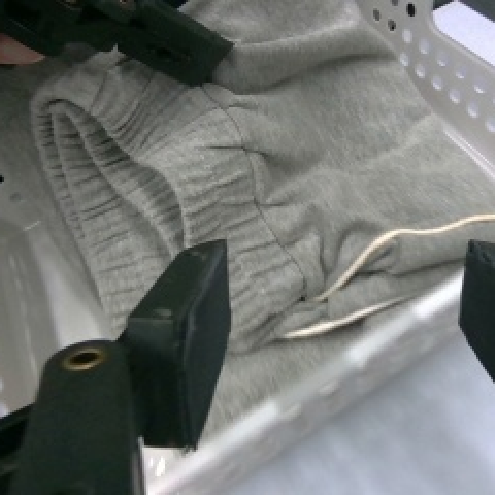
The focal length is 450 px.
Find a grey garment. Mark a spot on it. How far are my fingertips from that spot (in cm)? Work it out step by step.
Where the fingertips would meet: at (344, 273), depth ≈ 11.2 cm
Grey garment: at (291, 159), depth ≈ 20.9 cm
Forward = object depth - fingertip depth = 20.9 - 11.2 = 9.7 cm
Right of the fingertips ≈ -1.7 cm
Down from the fingertips ≈ -4.7 cm
Total distance = sqrt(forward^2 + right^2 + down^2) = sqrt(9.7^2 + (-1.7)^2 + (-4.7)^2) = 10.9 cm
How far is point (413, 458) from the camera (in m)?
0.177
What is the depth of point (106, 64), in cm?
17.3
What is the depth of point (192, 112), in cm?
18.9
